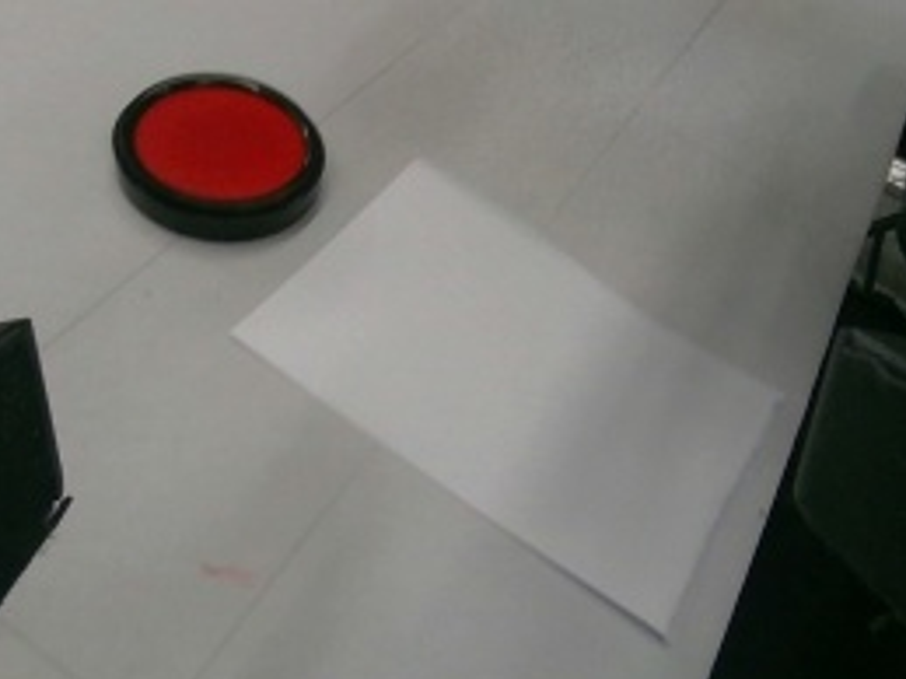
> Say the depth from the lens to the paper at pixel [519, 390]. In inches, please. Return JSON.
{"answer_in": 9.3}
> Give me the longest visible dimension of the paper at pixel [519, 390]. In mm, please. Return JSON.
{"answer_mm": 149}
